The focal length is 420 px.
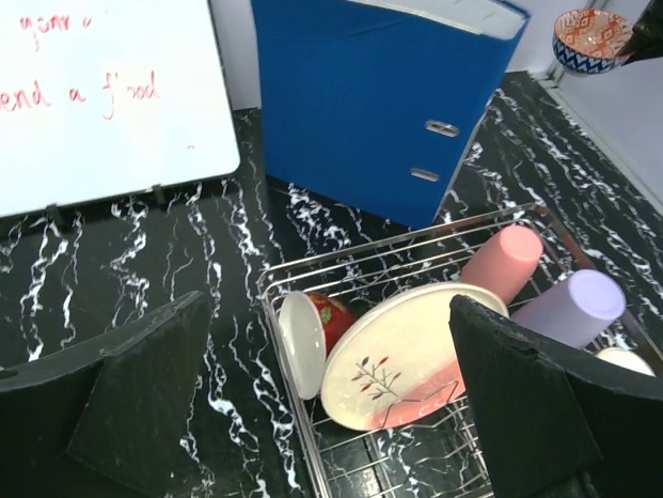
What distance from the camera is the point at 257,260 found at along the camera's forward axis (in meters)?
0.607

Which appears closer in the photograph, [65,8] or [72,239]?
[65,8]

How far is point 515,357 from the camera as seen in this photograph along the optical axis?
0.320 feet

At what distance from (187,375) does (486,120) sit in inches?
32.96

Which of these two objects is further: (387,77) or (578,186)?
(578,186)

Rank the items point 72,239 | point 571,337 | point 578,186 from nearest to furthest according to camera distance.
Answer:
point 571,337
point 72,239
point 578,186

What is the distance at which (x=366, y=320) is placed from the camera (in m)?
0.360

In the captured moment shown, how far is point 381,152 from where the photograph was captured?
1.851ft

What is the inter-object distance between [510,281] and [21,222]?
69.0 centimetres

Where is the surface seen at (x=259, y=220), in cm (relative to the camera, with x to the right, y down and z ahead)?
(-11.1, -4.4, 64.7)

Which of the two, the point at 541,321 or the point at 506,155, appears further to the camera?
the point at 506,155

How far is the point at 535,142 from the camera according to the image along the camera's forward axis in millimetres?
800

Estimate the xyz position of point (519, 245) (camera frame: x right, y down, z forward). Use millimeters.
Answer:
(222, -4, 489)

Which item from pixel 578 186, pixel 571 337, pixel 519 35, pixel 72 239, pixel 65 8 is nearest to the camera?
pixel 519 35

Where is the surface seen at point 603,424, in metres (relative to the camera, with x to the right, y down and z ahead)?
(0.044, 0.028, 0.066)

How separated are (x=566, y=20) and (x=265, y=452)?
73.4 cm

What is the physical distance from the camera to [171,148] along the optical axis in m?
0.625

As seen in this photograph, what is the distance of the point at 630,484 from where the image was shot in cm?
6.3

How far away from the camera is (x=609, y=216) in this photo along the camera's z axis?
0.707m

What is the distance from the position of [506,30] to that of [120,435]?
0.484 m

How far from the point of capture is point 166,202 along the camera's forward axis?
652 millimetres

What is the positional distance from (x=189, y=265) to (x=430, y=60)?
0.410m

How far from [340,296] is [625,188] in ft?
1.897
